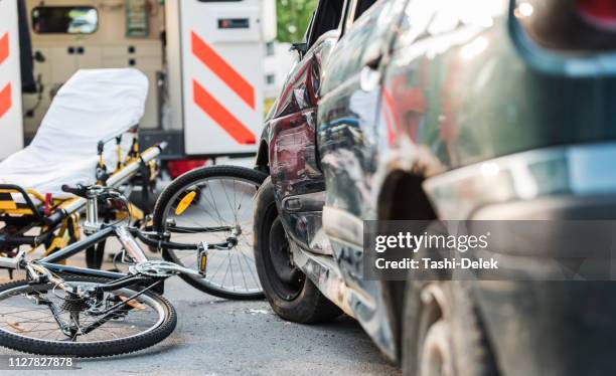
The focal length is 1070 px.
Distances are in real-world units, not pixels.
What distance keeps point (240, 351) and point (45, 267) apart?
2.94 feet

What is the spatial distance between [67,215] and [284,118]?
65.5 inches

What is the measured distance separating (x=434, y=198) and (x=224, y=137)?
7191mm

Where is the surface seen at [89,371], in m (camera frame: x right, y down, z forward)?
(-0.85, 0.72, 4.16)

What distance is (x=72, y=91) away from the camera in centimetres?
704

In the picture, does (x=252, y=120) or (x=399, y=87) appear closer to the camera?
(x=399, y=87)

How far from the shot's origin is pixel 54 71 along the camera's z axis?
11.1m

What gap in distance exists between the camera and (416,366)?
258 cm

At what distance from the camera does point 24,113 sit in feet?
35.4

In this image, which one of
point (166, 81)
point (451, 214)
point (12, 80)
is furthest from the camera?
point (166, 81)

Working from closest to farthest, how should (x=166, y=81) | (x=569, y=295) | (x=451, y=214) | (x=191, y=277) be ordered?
(x=569, y=295) < (x=451, y=214) < (x=191, y=277) < (x=166, y=81)

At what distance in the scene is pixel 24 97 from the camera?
10758mm

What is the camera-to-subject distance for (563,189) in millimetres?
1859

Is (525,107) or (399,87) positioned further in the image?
(399,87)

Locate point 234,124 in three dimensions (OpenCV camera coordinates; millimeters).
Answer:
(-656, -566, 9445)

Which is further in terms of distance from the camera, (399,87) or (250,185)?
(250,185)

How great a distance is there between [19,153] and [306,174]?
3.22 metres

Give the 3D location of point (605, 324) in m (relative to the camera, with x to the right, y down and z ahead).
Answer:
(0.52, 0.24, 1.86)

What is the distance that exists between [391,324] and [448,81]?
794 millimetres

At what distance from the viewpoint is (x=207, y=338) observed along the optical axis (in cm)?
476

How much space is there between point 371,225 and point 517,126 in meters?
0.94

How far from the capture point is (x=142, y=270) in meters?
4.64

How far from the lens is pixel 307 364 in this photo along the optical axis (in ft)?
14.1
